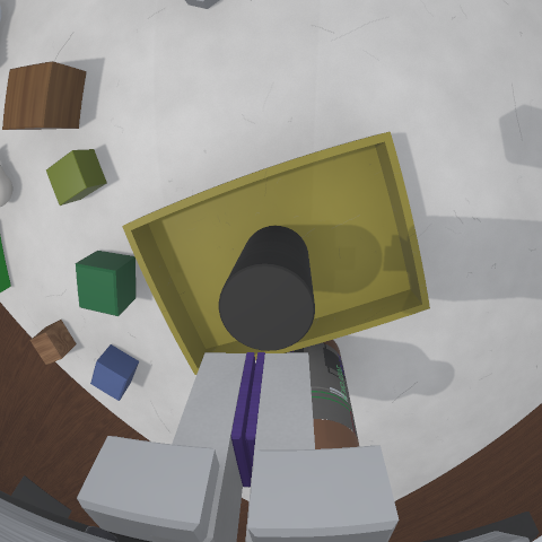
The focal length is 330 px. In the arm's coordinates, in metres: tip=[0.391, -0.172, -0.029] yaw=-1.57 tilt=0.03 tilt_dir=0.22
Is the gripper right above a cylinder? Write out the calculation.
Cylinder: pixel (269, 291)
Spot straight below the gripper: (271, 297)
Offset right in the picture ≈ -0.001 m
Offset up in the picture ≈ 0.003 m
Picture right, in the arm's axes = (cos(yaw), sin(yaw)) = (cos(-1.57), sin(-1.57)) = (0.001, -1.000)
Picture up, in the arm's axes = (-sin(yaw), cos(yaw)) = (1.000, 0.001)
Move = offset right × picture right + offset up × picture up = -0.001 × (0.001, -1.000) + 0.003 × (1.000, 0.001) = (0.003, 0.001) m
Goal = tip + move = (0.391, -0.172) + (0.003, 0.001) = (0.394, -0.171) m
Length of the move = √(0.003² + 0.001²) = 0.003 m
Lined up (within 0.02 m)? 0.003 < 0.02, so yes
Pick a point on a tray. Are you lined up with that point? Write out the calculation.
Tray: pixel (332, 224)
Spot straight below the gripper: (271, 297)
Offset right in the picture ≈ 0.035 m
Offset up in the picture ≈ 0.016 m
Picture right, in the arm's axes = (cos(yaw), sin(yaw)) = (cos(-1.57), sin(-1.57)) = (0.001, -1.000)
Picture up, in the arm's axes = (-sin(yaw), cos(yaw)) = (1.000, 0.001)
Move = offset right × picture right + offset up × picture up = 0.035 × (0.001, -1.000) + 0.016 × (1.000, 0.001) = (0.016, -0.035) m
Goal = tip + move = (0.391, -0.172) + (0.016, -0.035) = (0.407, -0.207) m
Length of the move = √(0.016² + (-0.035)²) = 0.038 m
Lined up (within 0.02 m)? 0.038 ≥ 0.02, so no
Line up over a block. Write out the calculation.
Block: pixel (106, 282)
Spot straight below the gripper: (271, 297)
Offset right in the picture ≈ -0.115 m
Offset up in the picture ≈ -0.011 m (as if seen from straight overhead; perspective puts the point's pixel above the landing spot)
Picture right, in the arm's axes = (cos(yaw), sin(yaw)) = (cos(-1.57), sin(-1.57)) = (0.001, -1.000)
Picture up, in the arm's axes = (-sin(yaw), cos(yaw)) = (1.000, 0.001)
Move = offset right × picture right + offset up × picture up = -0.115 × (0.001, -1.000) + (-0.011) × (1.000, 0.001) = (-0.011, 0.115) m
Goal = tip + move = (0.391, -0.172) + (-0.011, 0.115) = (0.380, -0.057) m
Length of the move = √((-0.011)² + 0.115²) = 0.116 m
Lined up to begin with (within 0.02 m)? 0.116 ≥ 0.02, so no
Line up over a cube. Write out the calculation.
Cube: pixel (76, 176)
Spot straight below the gripper: (271, 297)
Offset right in the picture ≈ -0.131 m
Offset up in the picture ≈ 0.060 m
Picture right, in the arm's axes = (cos(yaw), sin(yaw)) = (cos(-1.57), sin(-1.57)) = (0.001, -1.000)
Picture up, in the arm's axes = (-sin(yaw), cos(yaw)) = (1.000, 0.001)
Move = offset right × picture right + offset up × picture up = -0.131 × (0.001, -1.000) + 0.060 × (1.000, 0.001) = (0.060, 0.131) m
Goal = tip + move = (0.391, -0.172) + (0.060, 0.131) = (0.451, -0.041) m
Length of the move = √(0.060² + 0.131²) = 0.144 m
Lined up to begin with (within 0.02 m)? 0.144 ≥ 0.02, so no
